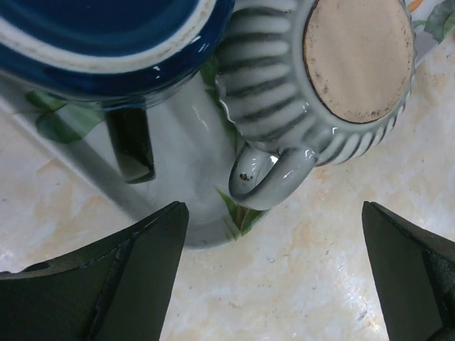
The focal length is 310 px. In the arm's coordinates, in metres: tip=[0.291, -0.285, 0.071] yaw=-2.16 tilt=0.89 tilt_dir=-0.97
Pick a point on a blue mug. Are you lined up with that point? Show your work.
Blue mug: at (108, 52)
Where the gripper would land, going straight down: (272, 209)
Gap right in the image ≈ -0.067 m
Gap up in the image ≈ 0.055 m
Image right, in the arm's axes = (cos(yaw), sin(yaw)) = (cos(-2.16), sin(-2.16)) = (-0.556, -0.831)
Image up, in the arm's axes = (-sin(yaw), cos(yaw)) = (0.831, -0.556)
Move = gap right · image right + gap up · image up = -0.067 · (-0.556, -0.831) + 0.055 · (0.831, -0.556) = (0.083, 0.025) m
Target = tip + move = (0.291, -0.285) + (0.083, 0.025) = (0.374, -0.260) m
Length of the move = √(0.083² + 0.025²) = 0.087 m
Lined up (within 0.02 m)? 0.087 ≥ 0.02, so no
